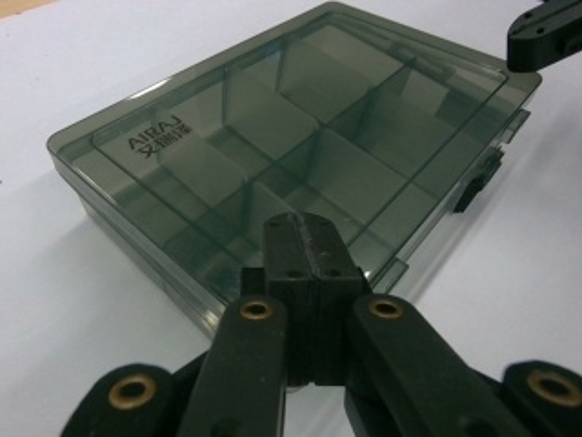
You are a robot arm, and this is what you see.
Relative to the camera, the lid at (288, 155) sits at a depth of 175 mm.
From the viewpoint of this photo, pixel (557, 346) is 188 mm away.
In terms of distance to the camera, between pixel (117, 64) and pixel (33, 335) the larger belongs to pixel (117, 64).
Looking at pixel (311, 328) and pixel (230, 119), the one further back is pixel (230, 119).
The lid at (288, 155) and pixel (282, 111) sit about 35 mm from each other.
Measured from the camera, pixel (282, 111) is 198 mm away.
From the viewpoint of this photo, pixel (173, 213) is 146 mm away.
